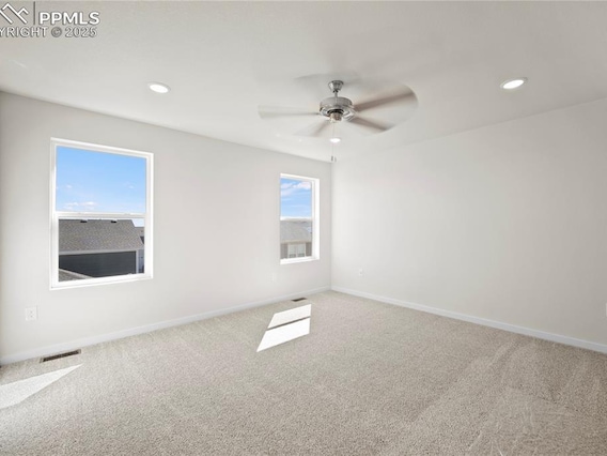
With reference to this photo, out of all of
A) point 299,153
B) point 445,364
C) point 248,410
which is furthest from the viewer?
point 299,153

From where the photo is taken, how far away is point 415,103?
2.81 meters

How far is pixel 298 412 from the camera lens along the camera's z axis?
193 centimetres

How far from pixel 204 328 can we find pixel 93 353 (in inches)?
42.5

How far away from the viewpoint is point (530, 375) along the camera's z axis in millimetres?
2364

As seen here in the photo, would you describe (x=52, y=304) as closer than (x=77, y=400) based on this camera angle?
No

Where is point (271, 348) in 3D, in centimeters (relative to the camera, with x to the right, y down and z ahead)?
(-31, 121, 293)

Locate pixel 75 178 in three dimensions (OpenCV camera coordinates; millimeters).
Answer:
(-2361, -515, 3043)

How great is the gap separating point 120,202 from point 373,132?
9.90ft

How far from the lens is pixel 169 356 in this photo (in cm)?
277

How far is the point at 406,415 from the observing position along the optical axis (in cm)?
188

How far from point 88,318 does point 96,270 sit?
496 mm

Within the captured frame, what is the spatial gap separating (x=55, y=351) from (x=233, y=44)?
3228mm

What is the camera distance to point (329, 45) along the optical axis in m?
1.93

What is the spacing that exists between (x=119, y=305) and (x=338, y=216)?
3603 mm

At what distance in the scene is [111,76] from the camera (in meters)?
2.34

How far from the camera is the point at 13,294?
105 inches

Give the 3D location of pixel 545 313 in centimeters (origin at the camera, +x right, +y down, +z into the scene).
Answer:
(263, 92, 310)

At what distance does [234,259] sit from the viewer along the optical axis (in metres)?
4.17

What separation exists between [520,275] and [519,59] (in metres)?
2.32

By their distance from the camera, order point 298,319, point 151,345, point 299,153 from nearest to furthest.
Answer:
point 151,345 < point 298,319 < point 299,153

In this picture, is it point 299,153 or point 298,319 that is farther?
point 299,153

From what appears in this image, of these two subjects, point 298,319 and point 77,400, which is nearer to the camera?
point 77,400
